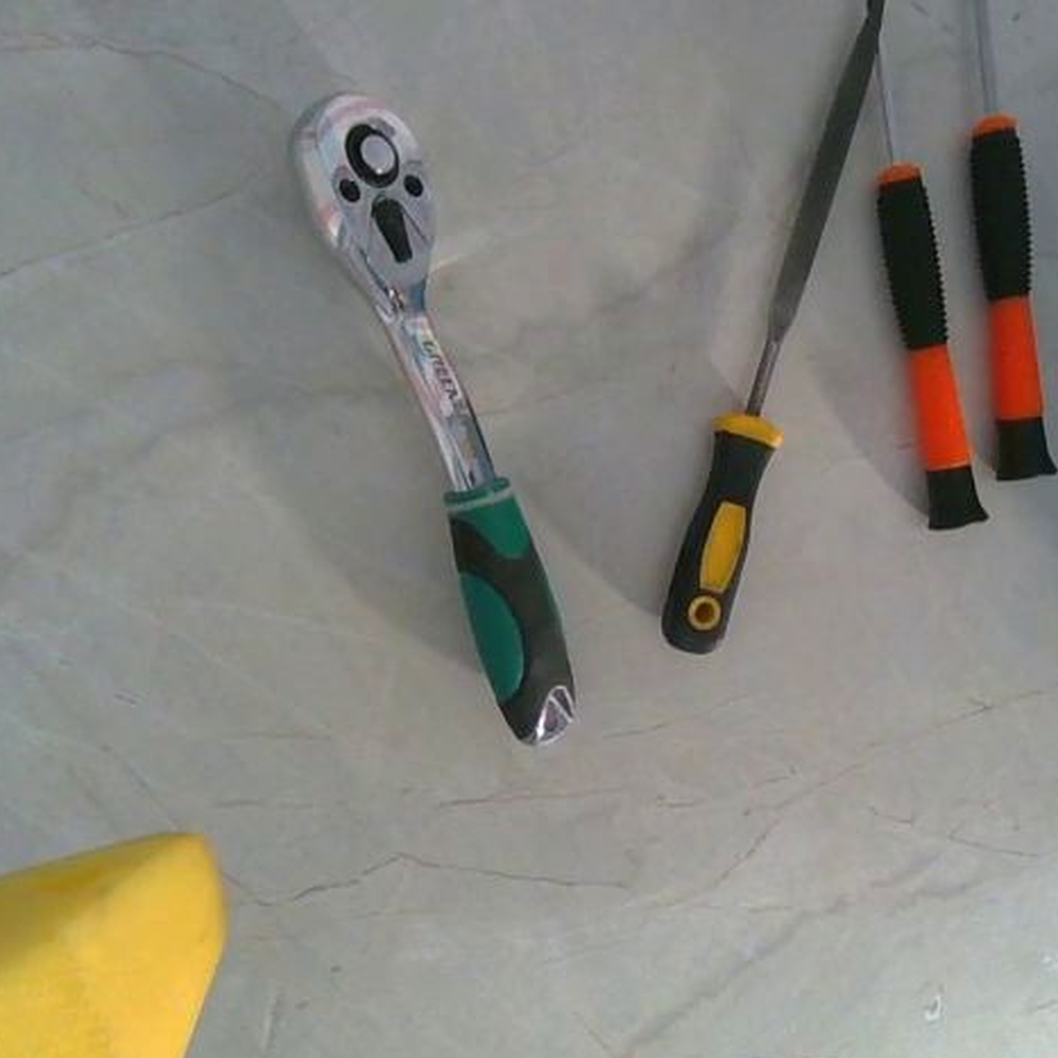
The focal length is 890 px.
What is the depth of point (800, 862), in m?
0.250
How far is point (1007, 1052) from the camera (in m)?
0.271
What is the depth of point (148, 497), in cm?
20.5
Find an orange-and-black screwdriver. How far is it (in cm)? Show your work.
Position in the image: (905, 209)
Endpoints: (879, 60), (959, 526)
Apparent size = √((959 − 879)² + (526 − 60)²) = 473 px
Actual size ≈ 12.4 cm
Depth = focal length × actual size / apparent size = 890 × 12.4 / 473 = 23.3 cm
